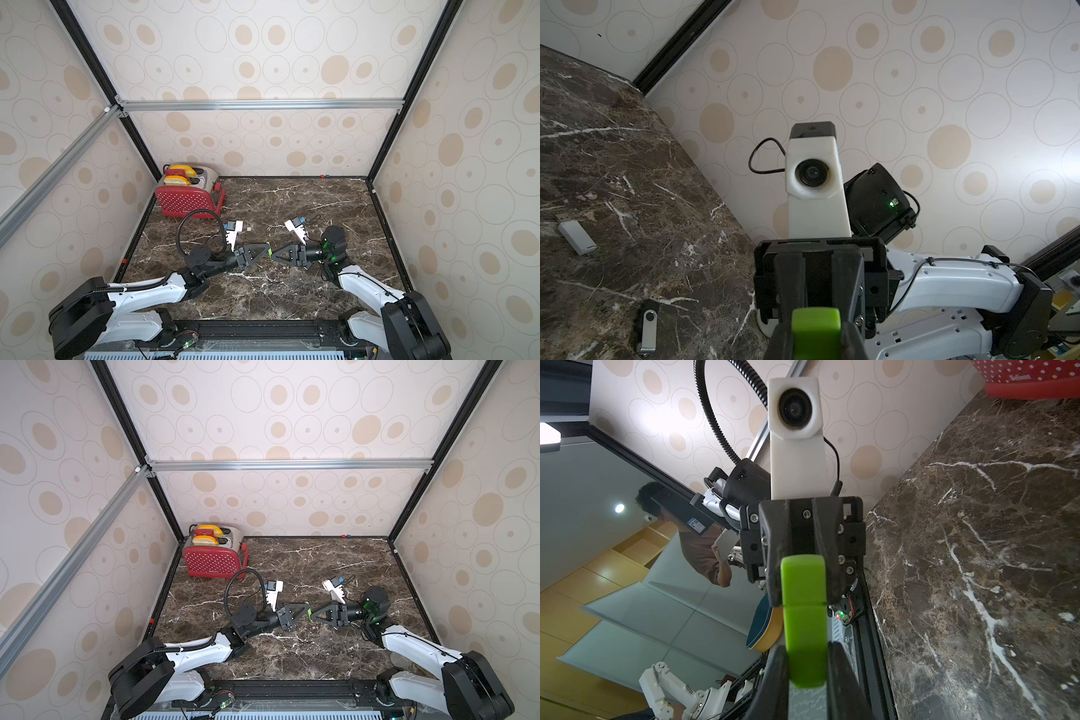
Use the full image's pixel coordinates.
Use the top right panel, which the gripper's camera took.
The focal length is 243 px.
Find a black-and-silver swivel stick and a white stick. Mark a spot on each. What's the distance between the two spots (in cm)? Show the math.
Black-and-silver swivel stick: pixel (648, 331), depth ≈ 28.8 cm
White stick: pixel (578, 237), depth ≈ 29.0 cm
Offset in the image plane ≈ 13.4 cm
Depth offset = 29.0 - 28.8 = 0.2 cm
Straight-line distance = sqrt(offset in the image plane^2 + depth offset^2) = sqrt(13.4^2 + 0.2^2) = 13.4 cm
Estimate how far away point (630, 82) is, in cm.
62.9
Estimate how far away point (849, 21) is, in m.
0.618
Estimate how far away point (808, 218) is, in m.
0.185
